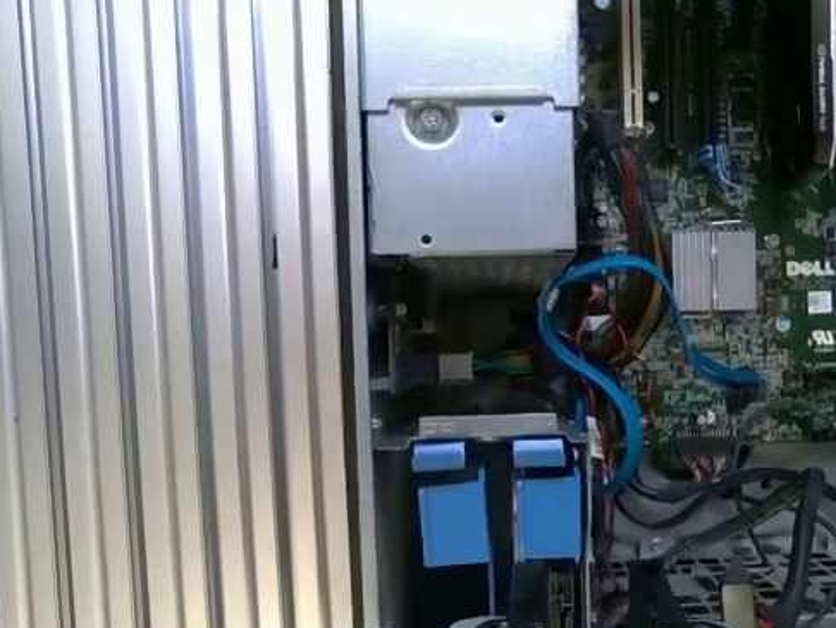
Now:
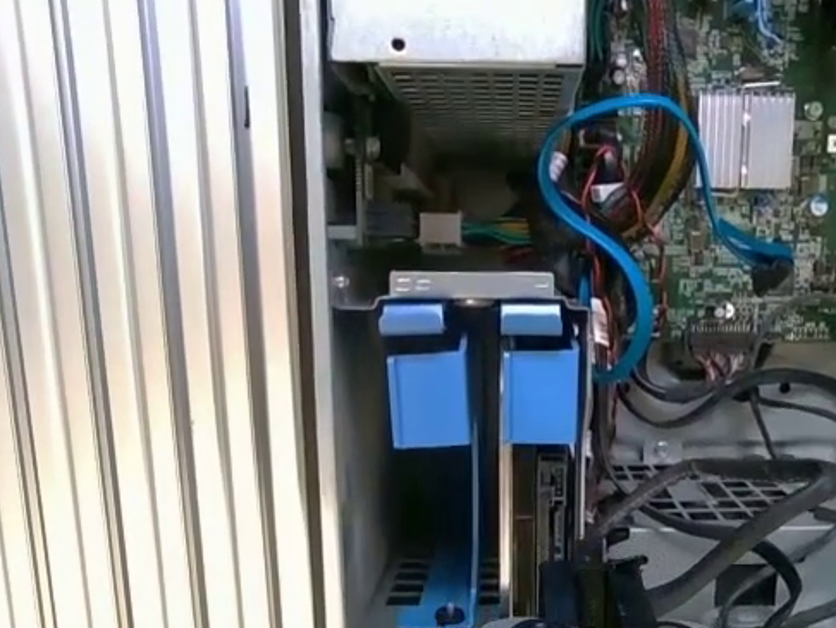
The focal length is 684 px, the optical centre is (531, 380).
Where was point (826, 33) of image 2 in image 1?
[776, 182]
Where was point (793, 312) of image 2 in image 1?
[768, 416]
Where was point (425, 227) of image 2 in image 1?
[443, 368]
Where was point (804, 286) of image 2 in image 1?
[775, 393]
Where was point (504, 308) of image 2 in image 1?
[516, 445]
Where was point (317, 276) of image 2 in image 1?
[362, 423]
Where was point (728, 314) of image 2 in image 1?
[709, 420]
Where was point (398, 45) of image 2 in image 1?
[426, 240]
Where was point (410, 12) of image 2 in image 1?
[435, 214]
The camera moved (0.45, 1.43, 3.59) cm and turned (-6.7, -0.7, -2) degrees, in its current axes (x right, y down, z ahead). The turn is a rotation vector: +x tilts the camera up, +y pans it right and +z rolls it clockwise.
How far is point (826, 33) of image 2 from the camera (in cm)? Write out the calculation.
In image 1: (776, 182)
Lens distortion: small
Without the rotation = (776, 182) rotated by (6.7, 0.7, 2) degrees = (804, 100)
Parallax in y = 100 − 33 = 67 px
Pixels from centre = 100 − 380 = -280 px
Depth = (focal length × move down − pixels from centre × move ahead) / parallax = (684 × 1.43 − (-280) × 3.59) / 67 = (978.12 − (-1005.2)) / 67 = 1983.32 / 67 = 29.6 cm
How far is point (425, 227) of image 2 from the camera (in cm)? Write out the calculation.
In image 1: (443, 368)
Lens distortion: small
Without the rotation = (443, 368) rotated by (6.7, 0.7, 2) degrees = (453, 285)
Parallax in y = 285 − 227 = 58 px
Pixels from centre = 285 − 380 = -95 px
Depth = (focal length × move down − pixels from centre × move ahead) / parallax = (684 × 1.43 − (-95) × 3.59) / 58 = (978.12 − (-341.05)) / 58 = 1319.17 / 58 = 22.7 cm
